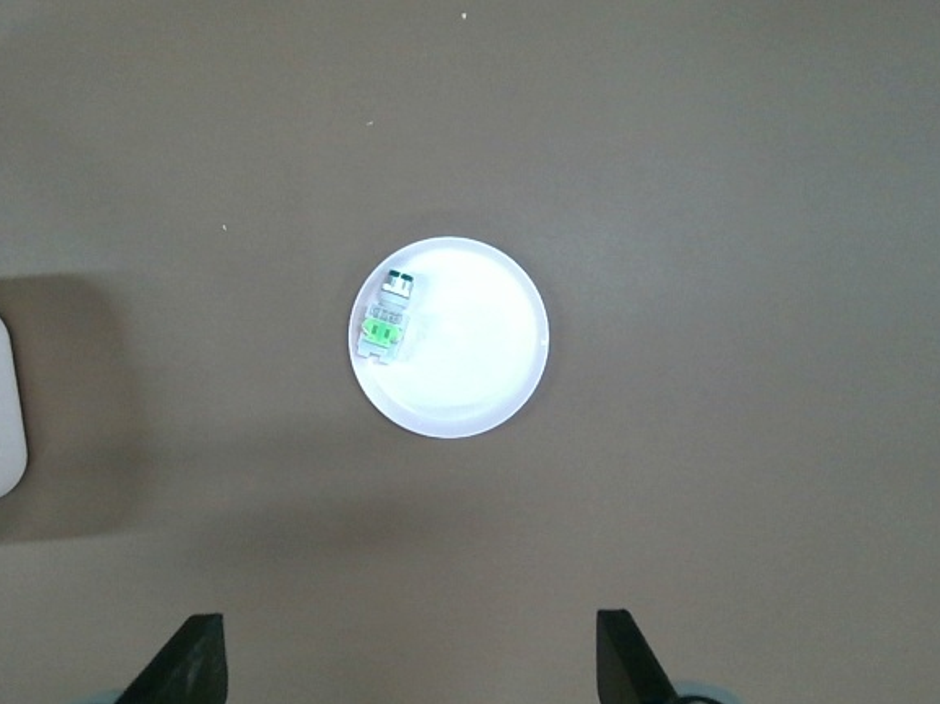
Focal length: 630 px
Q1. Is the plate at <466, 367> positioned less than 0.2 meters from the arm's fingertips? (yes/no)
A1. No.

